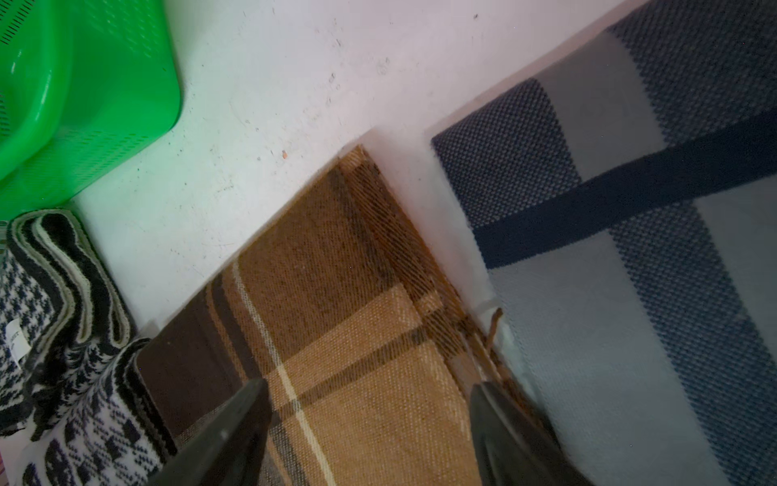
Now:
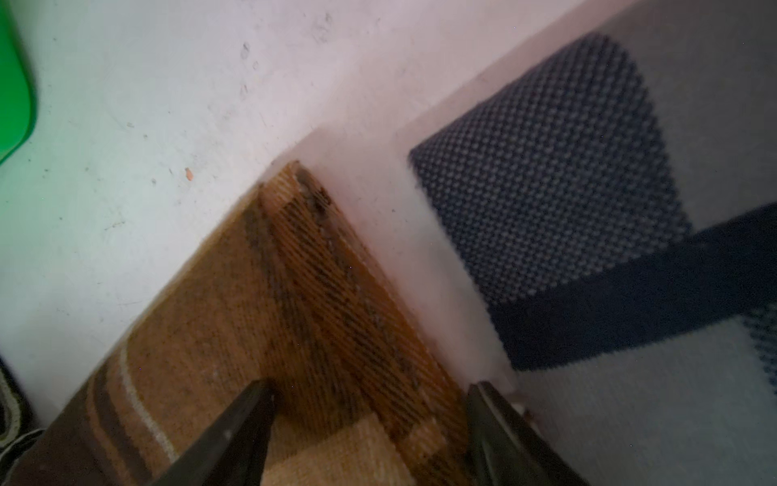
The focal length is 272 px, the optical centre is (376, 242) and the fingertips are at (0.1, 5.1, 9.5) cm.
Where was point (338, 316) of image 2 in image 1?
[383, 230]
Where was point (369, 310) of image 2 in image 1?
[402, 228]
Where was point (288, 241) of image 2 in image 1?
[356, 187]
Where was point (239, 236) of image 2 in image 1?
[326, 185]
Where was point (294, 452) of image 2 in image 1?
[348, 315]
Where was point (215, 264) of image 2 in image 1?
[308, 202]
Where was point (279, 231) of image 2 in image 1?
[351, 182]
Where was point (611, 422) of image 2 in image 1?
[540, 296]
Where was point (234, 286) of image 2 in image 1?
[322, 213]
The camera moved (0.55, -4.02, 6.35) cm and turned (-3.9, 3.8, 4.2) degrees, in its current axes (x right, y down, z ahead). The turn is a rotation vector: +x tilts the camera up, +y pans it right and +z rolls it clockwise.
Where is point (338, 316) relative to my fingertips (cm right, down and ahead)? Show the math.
Same point in image 1: (383, 230)
Lens distortion: small
Corrected for the turn = (383, 230) rotated by (3.9, -3.8, -4.2) degrees = (363, 212)
Disparity in y = 212 - 316 = -104 px
Pixels from centre = 212 - 242 = -30 px
Depth = (focal length * move down - pixels from centre * move ahead) / disparity = (272 * (-4.02) - (-30) * 6.35) / (-104) = (-1093.44 - (-190.5)) / (-104) = -902.94 / (-104) = 8.7 cm
Right of the camera ~ -1.2 cm
Down from the camera ~ 2.2 cm
Offset = (right, down, depth) - fingertips = (-1.2, 2.2, 8.7) - (0.1, 5.1, 9.5) = (-1.3, -2.9, -0.8) cm
Between the fingers? no
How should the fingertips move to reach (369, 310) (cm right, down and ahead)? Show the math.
Same point in image 1: (402, 228)
Lens distortion: small
Corrected for the turn = (402, 228) rotated by (3.9, -3.8, -4.2) degrees = (382, 208)
Disparity in y = 208 - 310 = -102 px
Pixels from centre = 208 - 242 = -34 px
Depth = (focal length * move down - pixels from centre * move ahead) / disparity = (272 * (-4.02) - (-34) * 6.35) / (-102) = (-1093.44 - (-215.9)) / (-102) = -877.54 / (-102) = 8.6 cm
Right of the camera = (x - centre x) * depth / focal length = (369 - 376) * 8.6 / 272 = -0.2 cm
Down from the camera = (y - centre y) * depth / focal length = (310 - 242) * 8.6 / 272 = 2.1 cm
Offset = (right, down, depth) - fingertips = (-0.2, 2.1, 8.6) - (0.1, 5.1, 9.5) = (-0.3, -3.0, -0.9) cm
Between the fingers? no
